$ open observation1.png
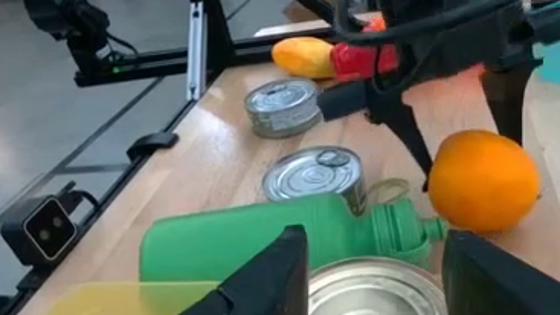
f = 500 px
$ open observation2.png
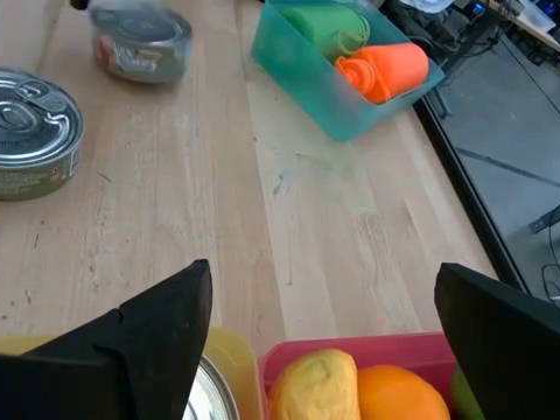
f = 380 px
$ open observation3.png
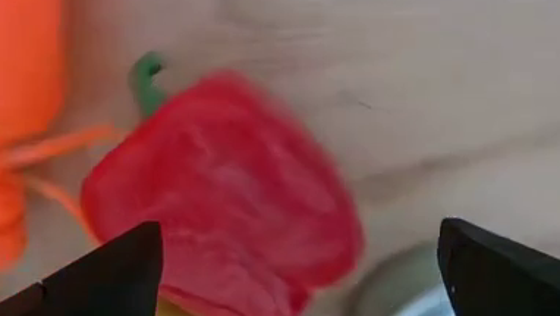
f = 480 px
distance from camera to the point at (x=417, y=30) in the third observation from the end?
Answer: 25.5 cm.
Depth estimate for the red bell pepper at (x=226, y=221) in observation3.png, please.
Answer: 14.1 cm.
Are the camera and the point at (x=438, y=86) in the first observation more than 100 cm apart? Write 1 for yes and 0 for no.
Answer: 0
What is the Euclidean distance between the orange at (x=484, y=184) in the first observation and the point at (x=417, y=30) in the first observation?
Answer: 11.6 cm.
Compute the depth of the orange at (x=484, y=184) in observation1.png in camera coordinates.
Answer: 30.6 cm.
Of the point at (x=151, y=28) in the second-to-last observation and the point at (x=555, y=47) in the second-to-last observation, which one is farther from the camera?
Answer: The point at (x=555, y=47) in the second-to-last observation.
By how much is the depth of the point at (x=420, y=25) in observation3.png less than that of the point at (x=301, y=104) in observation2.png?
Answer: 26.5 cm.
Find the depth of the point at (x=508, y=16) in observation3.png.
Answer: 18.6 cm.
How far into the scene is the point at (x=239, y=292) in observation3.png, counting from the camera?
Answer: 14.7 cm.
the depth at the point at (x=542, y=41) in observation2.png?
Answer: 245.6 cm.
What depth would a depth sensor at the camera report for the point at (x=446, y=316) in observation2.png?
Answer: 9.7 cm.
